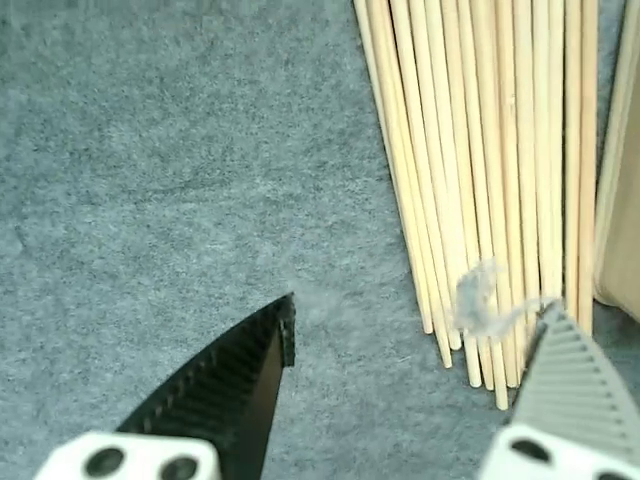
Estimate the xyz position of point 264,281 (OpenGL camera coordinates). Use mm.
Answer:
(-27, -20, -217)

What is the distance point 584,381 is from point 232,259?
0.513ft

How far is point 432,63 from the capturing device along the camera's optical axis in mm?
175

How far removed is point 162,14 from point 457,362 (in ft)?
0.67

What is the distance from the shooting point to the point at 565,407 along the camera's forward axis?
84mm

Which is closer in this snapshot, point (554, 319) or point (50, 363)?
point (554, 319)

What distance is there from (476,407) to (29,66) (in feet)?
0.86

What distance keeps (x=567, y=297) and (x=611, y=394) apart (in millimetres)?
137

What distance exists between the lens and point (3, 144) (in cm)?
20.2

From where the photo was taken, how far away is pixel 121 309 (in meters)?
0.23

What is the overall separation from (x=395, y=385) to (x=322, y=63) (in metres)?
0.16

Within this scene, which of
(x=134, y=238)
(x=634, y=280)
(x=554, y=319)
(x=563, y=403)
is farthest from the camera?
(x=134, y=238)

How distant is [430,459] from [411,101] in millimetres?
190

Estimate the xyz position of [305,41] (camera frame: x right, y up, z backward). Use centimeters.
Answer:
(-0.6, 7.9, -18.1)

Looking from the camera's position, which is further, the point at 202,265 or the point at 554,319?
the point at 202,265

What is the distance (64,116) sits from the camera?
7.73 inches

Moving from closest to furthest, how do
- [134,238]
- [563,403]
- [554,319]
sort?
[563,403], [554,319], [134,238]

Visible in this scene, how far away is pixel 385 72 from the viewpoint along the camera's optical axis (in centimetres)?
17.7

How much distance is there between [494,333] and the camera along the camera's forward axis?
21.2 cm

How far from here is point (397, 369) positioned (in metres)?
0.23

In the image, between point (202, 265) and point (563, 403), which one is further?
point (202, 265)

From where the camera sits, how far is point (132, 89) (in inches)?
7.51

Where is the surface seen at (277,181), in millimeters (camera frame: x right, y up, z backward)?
(-19, 26, -200)
